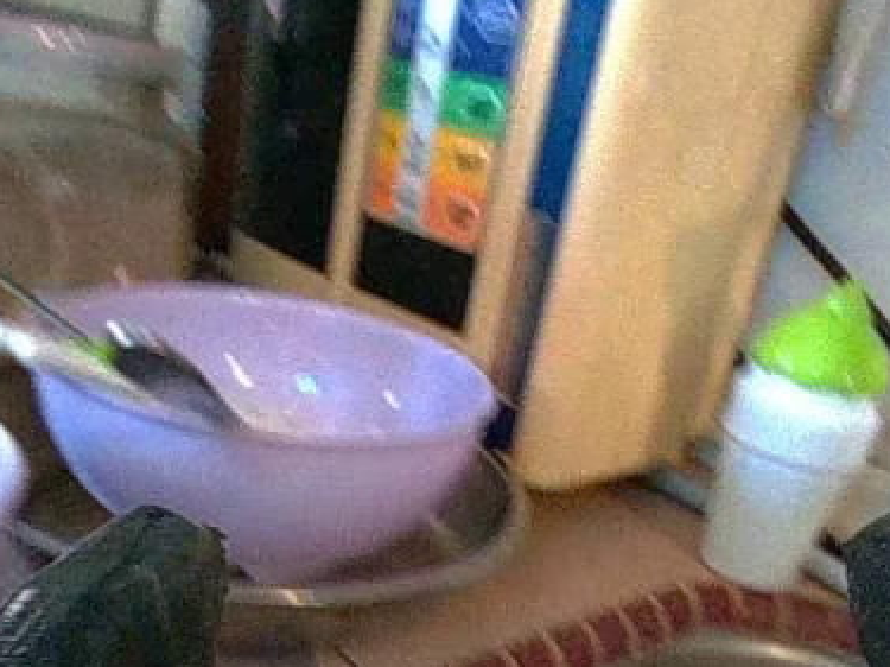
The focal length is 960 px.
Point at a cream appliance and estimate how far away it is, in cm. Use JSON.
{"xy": [523, 131], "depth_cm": 32.4}
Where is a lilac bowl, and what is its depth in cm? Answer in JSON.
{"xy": [369, 411], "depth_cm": 33.3}
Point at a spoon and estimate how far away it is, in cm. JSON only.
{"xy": [143, 357], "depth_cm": 24.8}
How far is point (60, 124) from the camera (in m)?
0.35
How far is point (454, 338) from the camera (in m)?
0.36
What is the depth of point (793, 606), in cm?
35.7
